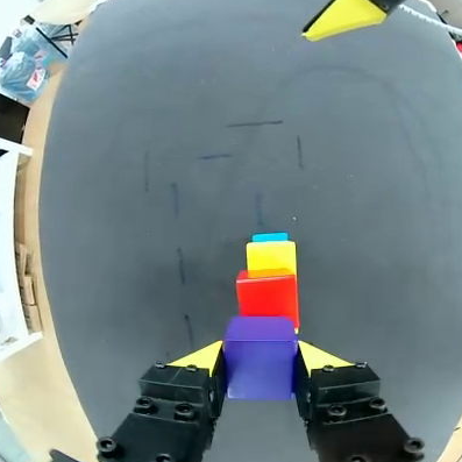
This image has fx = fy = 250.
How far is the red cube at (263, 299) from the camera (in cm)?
13.1
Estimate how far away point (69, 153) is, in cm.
22.7
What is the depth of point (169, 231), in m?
0.239
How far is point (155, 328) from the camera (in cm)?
24.7
